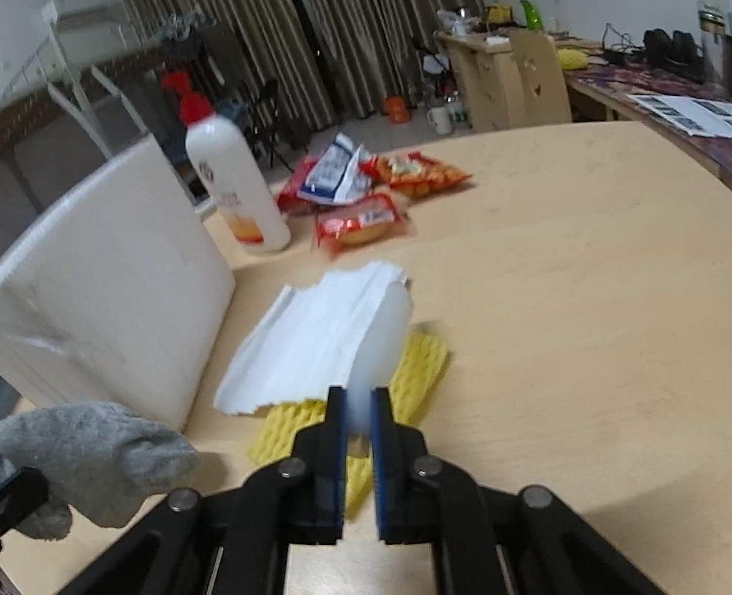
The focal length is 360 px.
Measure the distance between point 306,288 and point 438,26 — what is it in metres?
3.346

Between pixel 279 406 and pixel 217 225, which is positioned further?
pixel 217 225

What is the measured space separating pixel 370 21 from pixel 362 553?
3451 millimetres

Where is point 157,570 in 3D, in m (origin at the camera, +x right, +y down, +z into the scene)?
(-0.035, 0.046, 0.039)

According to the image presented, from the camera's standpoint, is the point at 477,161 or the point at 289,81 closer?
the point at 477,161

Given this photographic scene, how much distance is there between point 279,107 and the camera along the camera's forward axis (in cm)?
289.0

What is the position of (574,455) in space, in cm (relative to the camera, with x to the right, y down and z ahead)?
(9.5, 7.1, 13.1)

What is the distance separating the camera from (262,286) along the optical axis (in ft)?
0.973

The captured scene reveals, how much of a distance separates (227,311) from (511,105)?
143.8 cm

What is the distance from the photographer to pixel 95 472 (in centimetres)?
11.3

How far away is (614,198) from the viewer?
0.818 feet

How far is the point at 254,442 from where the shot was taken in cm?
17.0

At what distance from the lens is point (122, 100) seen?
1380 millimetres

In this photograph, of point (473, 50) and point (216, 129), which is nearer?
point (216, 129)

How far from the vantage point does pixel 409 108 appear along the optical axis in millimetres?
2894

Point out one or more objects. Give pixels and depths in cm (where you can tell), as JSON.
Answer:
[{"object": "box", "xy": [105, 280], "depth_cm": 16.4}, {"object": "white ribbed sheet", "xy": [309, 340], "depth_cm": 21.2}, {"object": "wooden table", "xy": [591, 316], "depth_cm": 18.1}, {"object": "sock", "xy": [87, 449], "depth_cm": 11.3}, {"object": "yellow foam net", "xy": [417, 374]}, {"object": "red cap", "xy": [196, 108], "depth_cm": 24.7}]

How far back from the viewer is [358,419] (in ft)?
0.365
